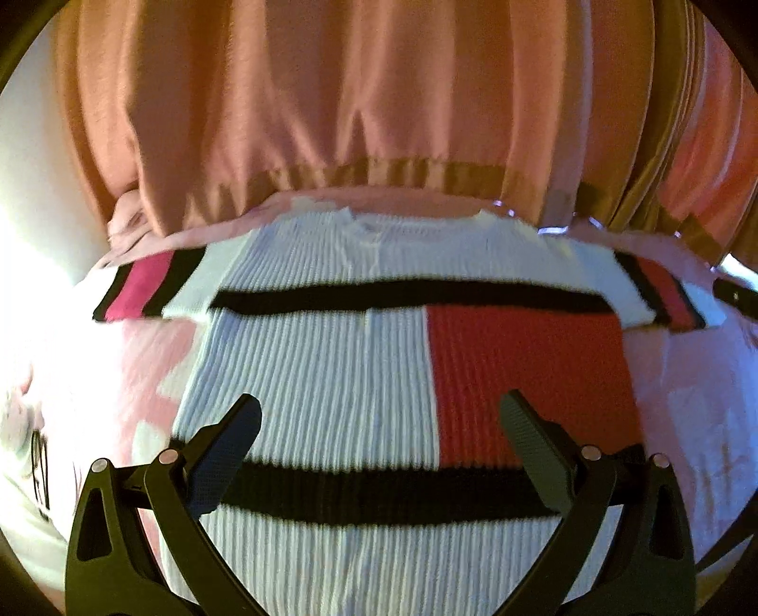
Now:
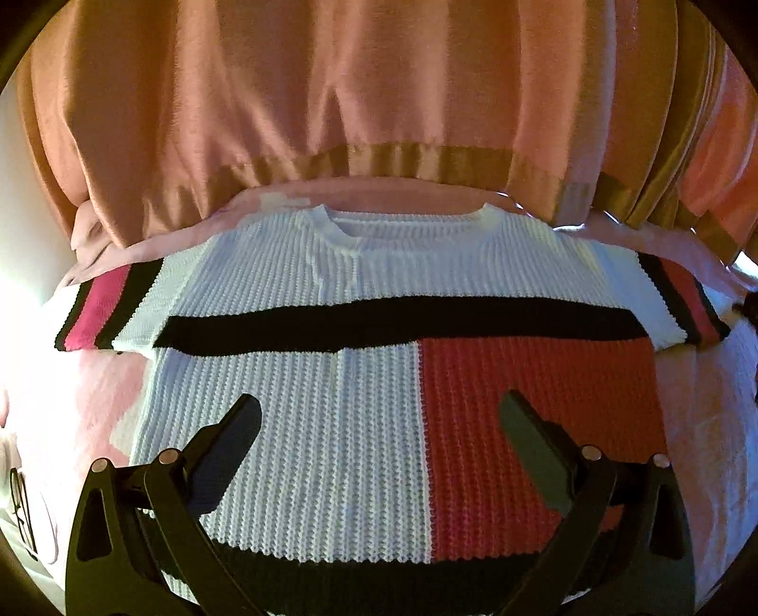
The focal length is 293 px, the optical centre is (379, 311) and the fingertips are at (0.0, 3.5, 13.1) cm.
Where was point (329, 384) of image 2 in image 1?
[359, 336]
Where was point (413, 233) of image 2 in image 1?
[422, 231]
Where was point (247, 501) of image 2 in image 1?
[292, 419]
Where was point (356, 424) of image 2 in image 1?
[380, 362]
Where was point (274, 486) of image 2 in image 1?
[315, 407]
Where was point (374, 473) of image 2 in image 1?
[394, 396]
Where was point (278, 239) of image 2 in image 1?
[311, 232]
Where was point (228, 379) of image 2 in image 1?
[276, 334]
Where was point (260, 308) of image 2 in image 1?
[300, 285]
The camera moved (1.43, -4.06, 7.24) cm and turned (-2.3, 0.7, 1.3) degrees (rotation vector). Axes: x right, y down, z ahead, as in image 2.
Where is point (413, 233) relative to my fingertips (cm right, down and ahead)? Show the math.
Same point in image 1: (422, 231)
Lens distortion: small
Corrected for the turn = (422, 231) rotated by (2.3, -0.7, -1.3) degrees = (417, 217)
Shift in y = 217 - 233 = -16 px
Pixels from centre = 217 - 311 = -94 px
Depth = (focal length * move down - pixels from centre * move ahead) / shift = (293 * (-4.06) - (-94) * 7.24) / (-16) = (-1189.58 - (-680.56)) / (-16) = -509.02 / (-16) = 31.8 cm
Right of the camera ~ 3.9 cm
Down from the camera ~ -8.8 cm
Offset = (right, down, depth) - fingertips = (3.9, -8.8, 31.8) - (0.0, 3.5, 13.1) = (3.9, -12.3, 18.7) cm
Would closing now pinch that exact spot? no
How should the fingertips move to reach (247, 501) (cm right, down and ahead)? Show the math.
Same point in image 1: (292, 419)
Lens distortion: too large to triangulate
Depth ~ 14.6 cm
Right of the camera ~ -8.5 cm
Down from the camera ~ 12.3 cm
Offset = (right, down, depth) - fingertips = (-8.5, 12.3, 14.6) - (0.0, 3.5, 13.1) = (-8.5, 8.8, 1.5) cm
Would closing now pinch that exact spot? no
